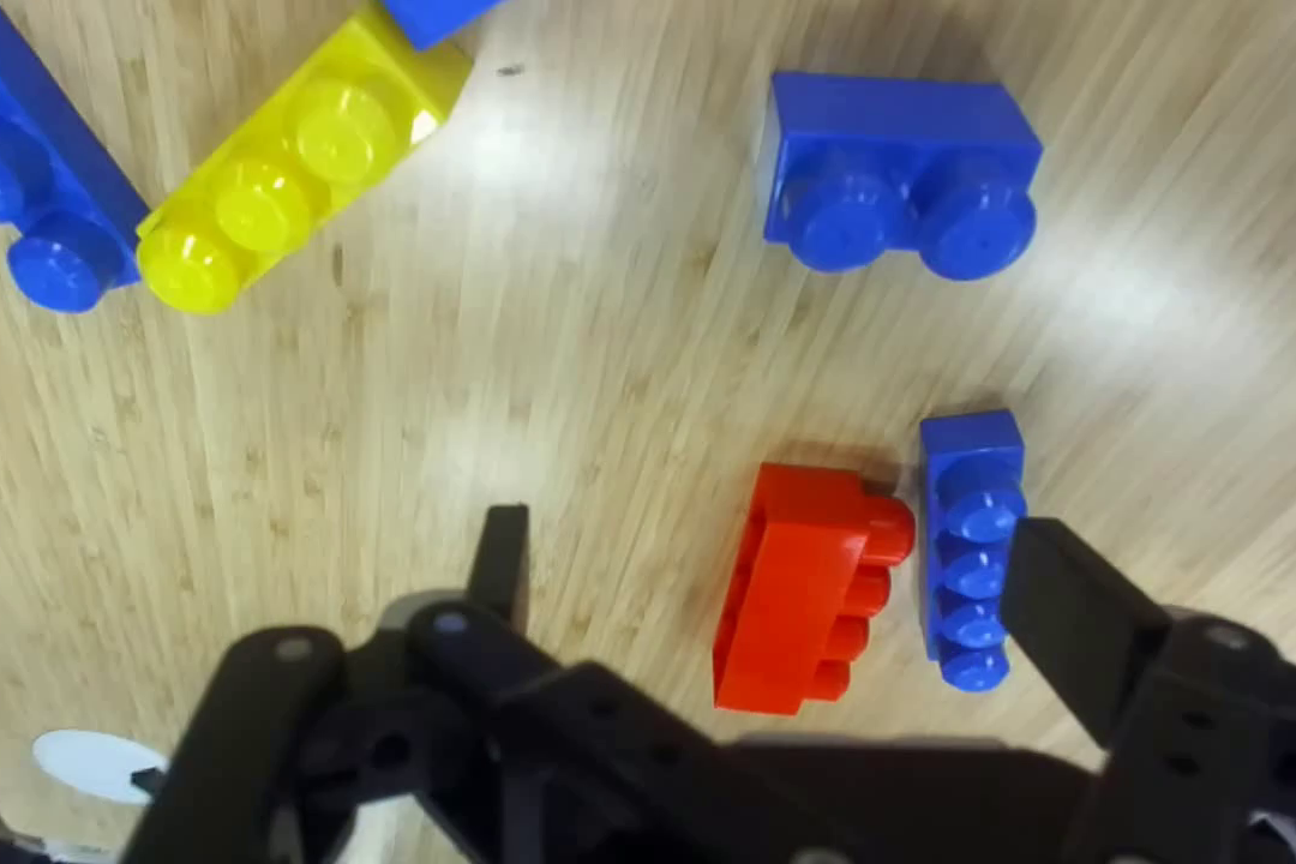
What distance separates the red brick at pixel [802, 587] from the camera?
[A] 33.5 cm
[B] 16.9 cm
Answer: A
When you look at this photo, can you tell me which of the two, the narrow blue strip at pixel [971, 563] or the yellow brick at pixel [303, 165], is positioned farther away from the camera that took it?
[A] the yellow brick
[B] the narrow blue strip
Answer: B
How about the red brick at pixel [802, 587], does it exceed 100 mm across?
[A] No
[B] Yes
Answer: A
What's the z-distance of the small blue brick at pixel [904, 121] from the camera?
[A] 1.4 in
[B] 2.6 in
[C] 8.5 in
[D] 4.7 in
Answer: C
